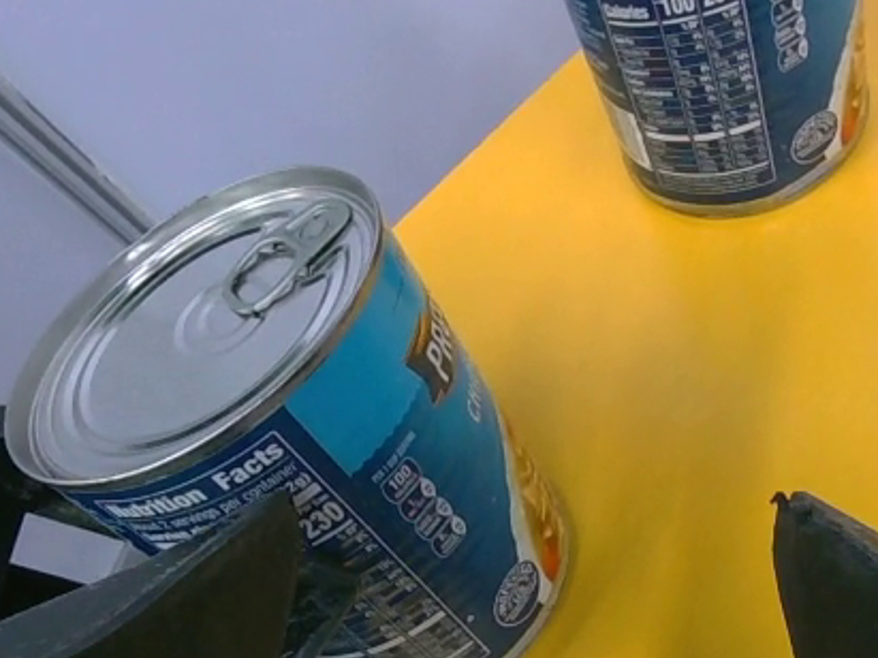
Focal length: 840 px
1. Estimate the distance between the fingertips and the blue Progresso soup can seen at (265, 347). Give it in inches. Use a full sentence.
The separation between the fingertips and the blue Progresso soup can seen at (265, 347) measures 2.2 inches.
